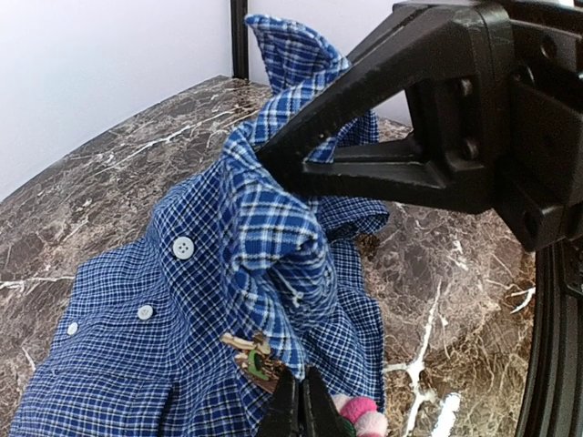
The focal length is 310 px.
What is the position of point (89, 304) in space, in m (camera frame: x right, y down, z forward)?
(-0.177, 0.079, 0.235)

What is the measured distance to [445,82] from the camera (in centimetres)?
7.4

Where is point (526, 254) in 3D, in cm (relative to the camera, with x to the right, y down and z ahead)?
(29.8, 4.7, 30.9)

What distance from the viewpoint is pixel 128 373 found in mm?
171

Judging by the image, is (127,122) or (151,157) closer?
(151,157)

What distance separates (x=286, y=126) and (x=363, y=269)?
232 millimetres

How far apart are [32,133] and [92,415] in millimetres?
465

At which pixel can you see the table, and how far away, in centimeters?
[446, 300], 26.9 centimeters

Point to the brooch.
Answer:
(250, 353)

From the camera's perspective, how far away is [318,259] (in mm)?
90

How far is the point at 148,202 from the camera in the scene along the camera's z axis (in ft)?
1.185

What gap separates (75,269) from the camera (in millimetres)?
283

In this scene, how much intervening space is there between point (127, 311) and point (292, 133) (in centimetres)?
20.8

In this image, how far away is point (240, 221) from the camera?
0.081m

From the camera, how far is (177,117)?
52.6 cm

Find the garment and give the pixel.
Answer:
[173,300]

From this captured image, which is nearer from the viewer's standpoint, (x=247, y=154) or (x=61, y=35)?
(x=247, y=154)

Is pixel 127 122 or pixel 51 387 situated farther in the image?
pixel 127 122

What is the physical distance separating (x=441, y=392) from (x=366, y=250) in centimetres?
16.0

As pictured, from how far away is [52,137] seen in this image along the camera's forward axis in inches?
16.32
